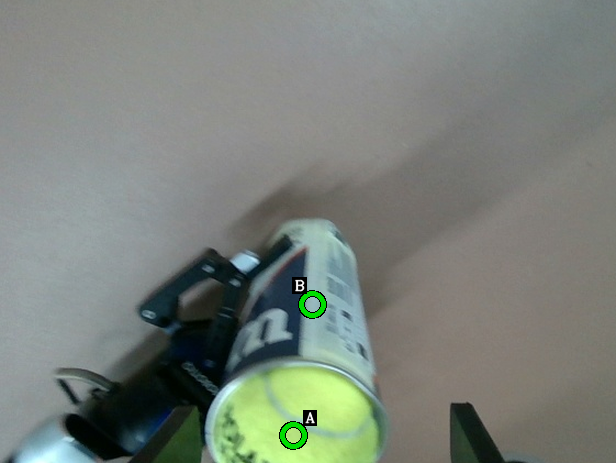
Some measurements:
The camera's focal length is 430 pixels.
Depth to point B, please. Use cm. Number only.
20.4
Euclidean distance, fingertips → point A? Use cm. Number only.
1.8
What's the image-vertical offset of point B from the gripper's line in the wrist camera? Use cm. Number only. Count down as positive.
-3.2
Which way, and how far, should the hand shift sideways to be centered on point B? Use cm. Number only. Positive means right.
-0.9
